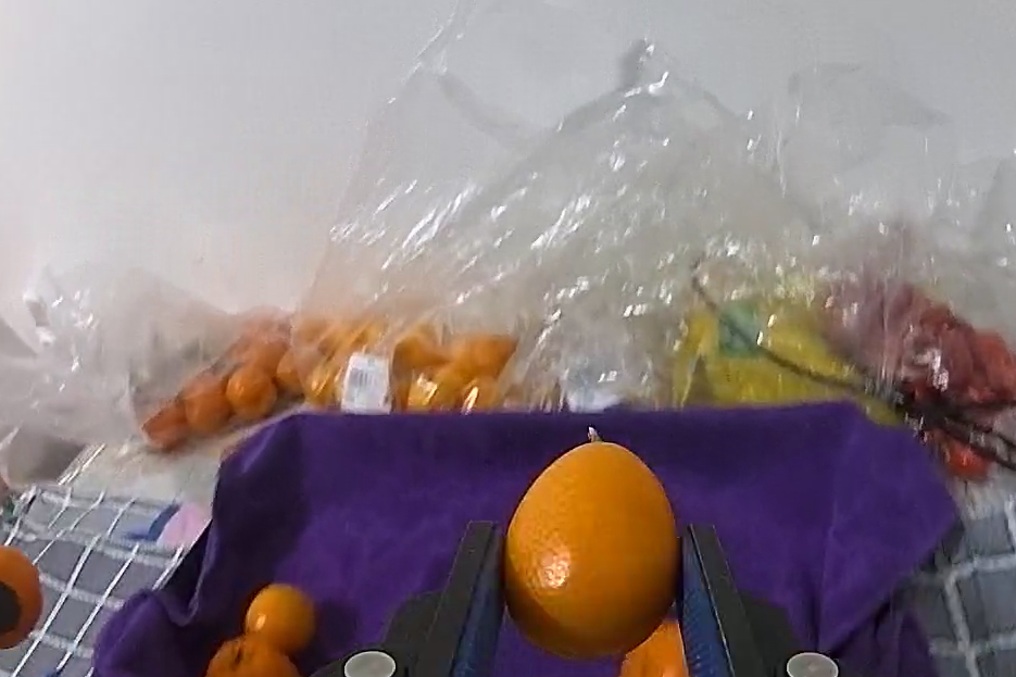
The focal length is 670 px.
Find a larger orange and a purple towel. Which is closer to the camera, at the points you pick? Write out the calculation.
Larger orange: pixel (592, 547), depth ~ 10.5 cm
Purple towel: pixel (823, 503), depth ~ 28.8 cm
Comparison: 10.5 < 28.8
Answer: larger orange
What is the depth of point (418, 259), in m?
0.416
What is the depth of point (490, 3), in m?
0.380
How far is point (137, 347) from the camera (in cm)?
37.2
